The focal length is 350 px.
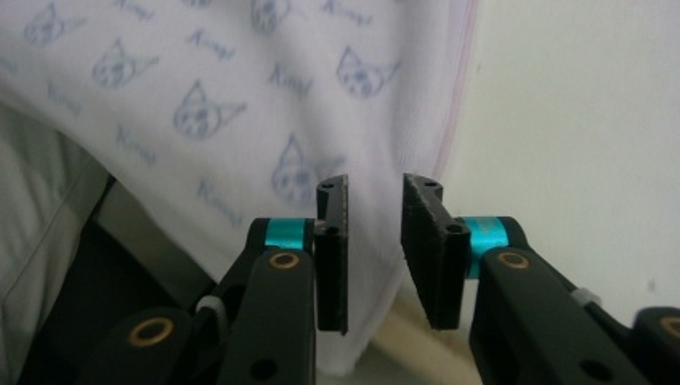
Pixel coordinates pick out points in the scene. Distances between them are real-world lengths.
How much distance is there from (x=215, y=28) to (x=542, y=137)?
0.160 metres

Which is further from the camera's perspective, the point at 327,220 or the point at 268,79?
the point at 268,79

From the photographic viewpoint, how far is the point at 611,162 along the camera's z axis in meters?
0.131

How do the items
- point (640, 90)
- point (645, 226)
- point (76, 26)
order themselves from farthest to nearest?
1. point (76, 26)
2. point (640, 90)
3. point (645, 226)

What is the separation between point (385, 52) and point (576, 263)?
120mm

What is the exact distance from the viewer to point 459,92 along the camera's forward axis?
0.151 m

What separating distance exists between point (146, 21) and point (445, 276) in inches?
7.51

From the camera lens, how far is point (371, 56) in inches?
6.62

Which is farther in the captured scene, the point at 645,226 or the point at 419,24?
the point at 419,24

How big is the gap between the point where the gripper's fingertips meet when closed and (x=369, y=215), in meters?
0.004

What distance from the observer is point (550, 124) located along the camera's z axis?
5.51 inches

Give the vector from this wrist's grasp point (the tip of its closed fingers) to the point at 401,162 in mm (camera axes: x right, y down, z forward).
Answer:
(14, -17, 18)

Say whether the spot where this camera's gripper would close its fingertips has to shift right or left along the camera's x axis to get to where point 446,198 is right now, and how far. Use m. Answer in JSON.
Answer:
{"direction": "right", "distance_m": 0.031}

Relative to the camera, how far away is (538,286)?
6.3 centimetres

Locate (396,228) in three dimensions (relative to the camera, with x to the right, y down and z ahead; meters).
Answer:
(0.019, 0.012, 0.114)

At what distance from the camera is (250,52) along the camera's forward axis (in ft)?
0.557

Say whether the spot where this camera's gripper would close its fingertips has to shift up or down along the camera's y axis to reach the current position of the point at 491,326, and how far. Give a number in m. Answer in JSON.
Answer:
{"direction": "down", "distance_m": 0.020}

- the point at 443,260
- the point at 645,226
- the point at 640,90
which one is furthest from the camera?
the point at 640,90

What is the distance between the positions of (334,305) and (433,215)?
1.24 inches

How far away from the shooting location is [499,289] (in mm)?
64

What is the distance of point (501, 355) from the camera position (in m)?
0.065

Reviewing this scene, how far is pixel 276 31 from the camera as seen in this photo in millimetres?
169

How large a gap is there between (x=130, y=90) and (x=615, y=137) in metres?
0.209

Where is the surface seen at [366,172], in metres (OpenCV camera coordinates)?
(0.010, -0.007, 0.129)

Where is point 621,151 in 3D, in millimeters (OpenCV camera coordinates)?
(109, -16, 133)

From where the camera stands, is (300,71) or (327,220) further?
(300,71)

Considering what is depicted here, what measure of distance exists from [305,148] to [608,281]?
11.5 centimetres
